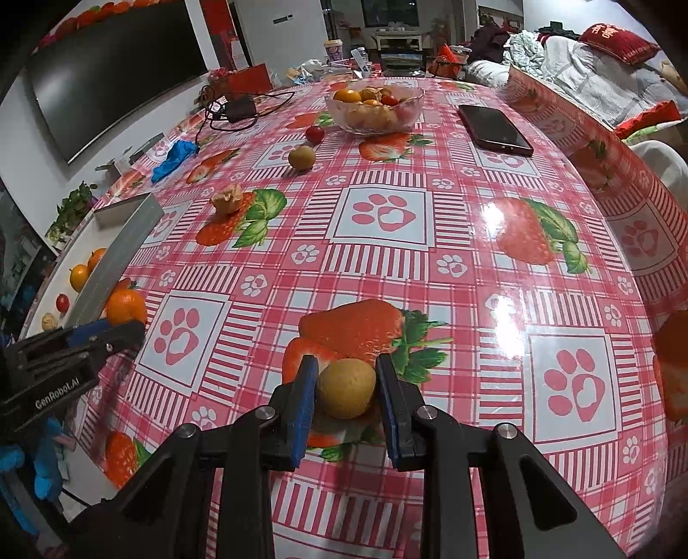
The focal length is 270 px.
Of the two, the surface at 360,180 and the surface at 345,409, the farther is the surface at 360,180.
Measured from the camera, the surface at 386,152 sits behind the surface at 551,228 by 8.4 centimeters.
The distance between the lens and the surface at 532,197 is 18.2 centimeters.
The photo places the surface at 423,124 at a depth of 28.5 centimeters.
The range from the camera to the surface at 354,506 is 8.8 centimeters.
Measured in 3D, the distance from the surface at 532,197 to the surface at 551,228 is 4.2 centimeters.
